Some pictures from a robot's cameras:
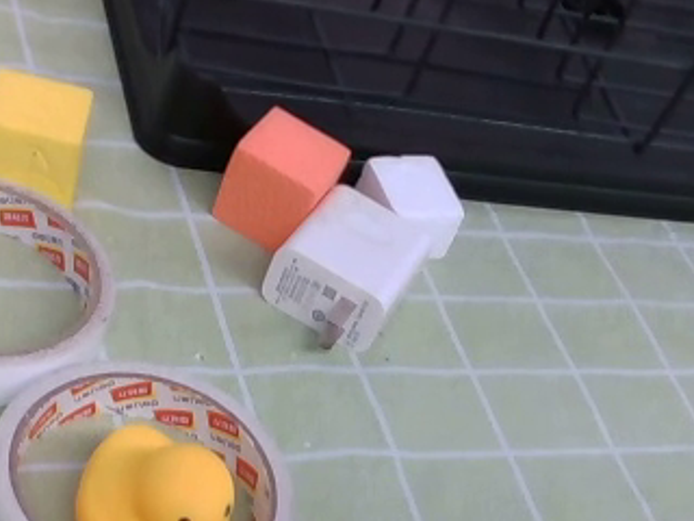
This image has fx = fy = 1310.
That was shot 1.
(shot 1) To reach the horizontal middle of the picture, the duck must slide right.
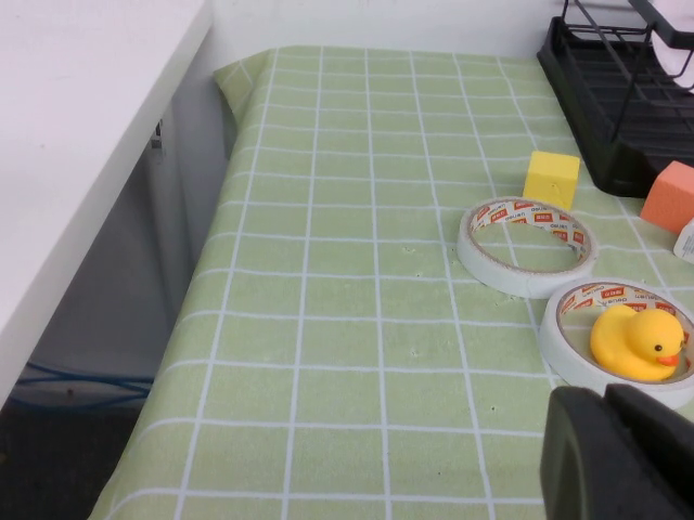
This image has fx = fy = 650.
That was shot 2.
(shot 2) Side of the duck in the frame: right.
